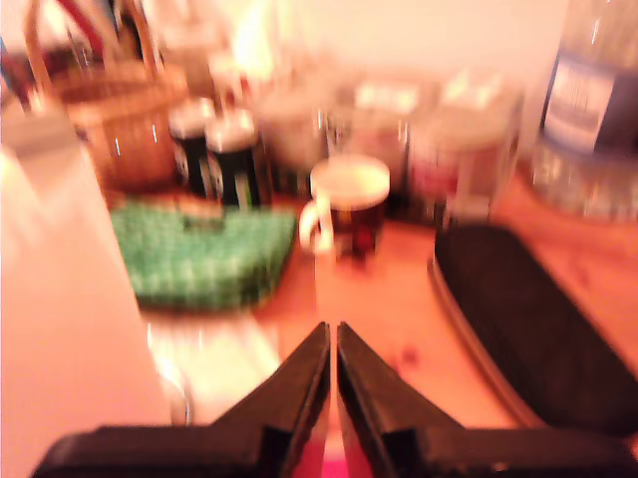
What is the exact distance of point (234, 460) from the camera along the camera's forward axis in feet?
0.172

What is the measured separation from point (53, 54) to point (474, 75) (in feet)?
2.084

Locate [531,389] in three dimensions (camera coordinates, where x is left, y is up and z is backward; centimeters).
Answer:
(-14.1, -10.1, -31.0)

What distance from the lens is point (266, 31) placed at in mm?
652

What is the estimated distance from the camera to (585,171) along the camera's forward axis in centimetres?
49.9

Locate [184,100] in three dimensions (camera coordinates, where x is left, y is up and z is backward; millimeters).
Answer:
(188, 189, -604)

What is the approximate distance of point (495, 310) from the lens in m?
0.363

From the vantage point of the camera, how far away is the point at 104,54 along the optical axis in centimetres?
70.7

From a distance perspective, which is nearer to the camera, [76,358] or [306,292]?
[76,358]

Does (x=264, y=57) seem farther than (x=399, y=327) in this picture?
Yes

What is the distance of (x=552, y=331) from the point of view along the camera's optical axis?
1.121 feet

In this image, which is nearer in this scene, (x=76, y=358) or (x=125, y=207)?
(x=76, y=358)

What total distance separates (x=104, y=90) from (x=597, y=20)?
646 mm

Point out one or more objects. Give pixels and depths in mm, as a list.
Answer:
- blurred roll [61,310]: 217 mm

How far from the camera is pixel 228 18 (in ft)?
2.364

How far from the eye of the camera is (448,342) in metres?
0.392

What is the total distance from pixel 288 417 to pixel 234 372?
312 millimetres

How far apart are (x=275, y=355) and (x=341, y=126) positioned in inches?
9.95
